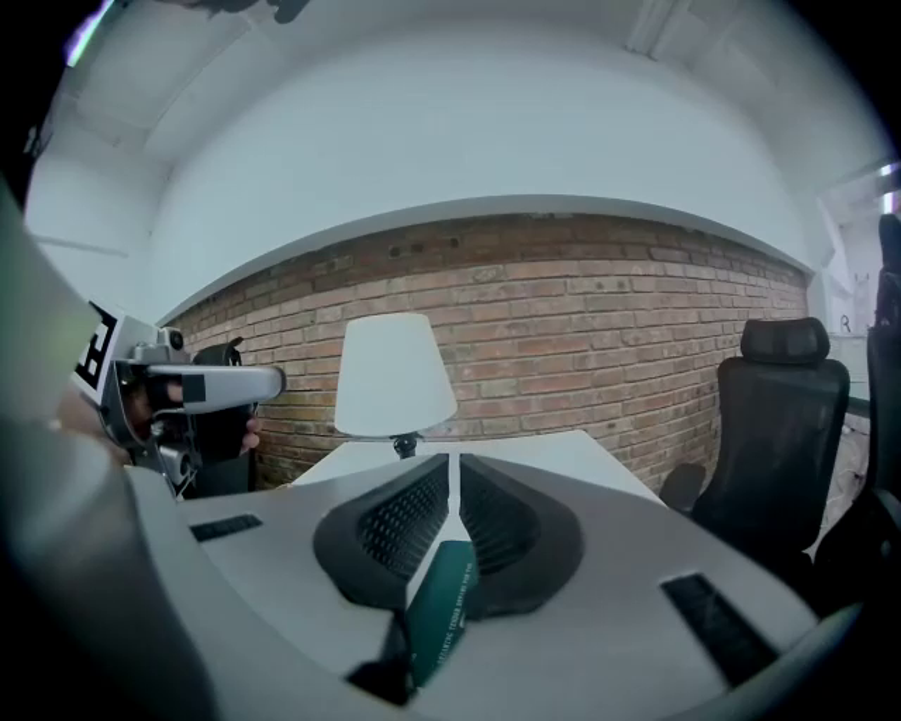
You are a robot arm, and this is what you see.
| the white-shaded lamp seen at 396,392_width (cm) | 17 |
